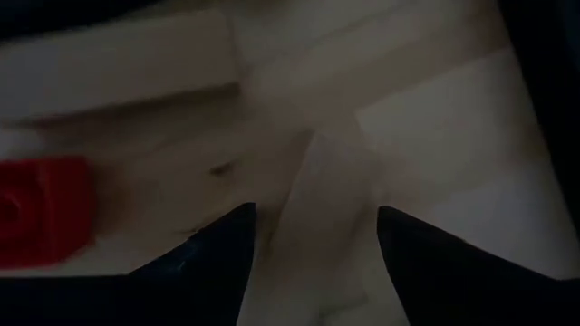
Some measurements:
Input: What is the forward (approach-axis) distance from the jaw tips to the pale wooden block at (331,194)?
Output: 0.8 cm
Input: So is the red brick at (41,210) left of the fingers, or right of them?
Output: Left
